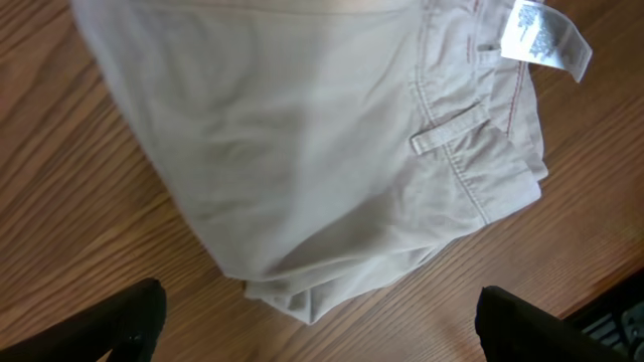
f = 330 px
In the photo, do the fingertips sit to the right or to the left of the small white label? -> left
To get the cloth seen at column 332, row 115 over to the small white label, would it have to go right or left in the image? -> right
Quick check: if the gripper pushes 20 centimeters straight ahead, do the fingertips go beyond the cloth seen at column 332, row 115? -> yes
Relative to the photo, should the small white label be pushed down or up so it arrives at the cloth seen at column 332, row 115? -> down
Would the gripper's fingertips be past the small white label after a 10 centimeters push forward? -> no
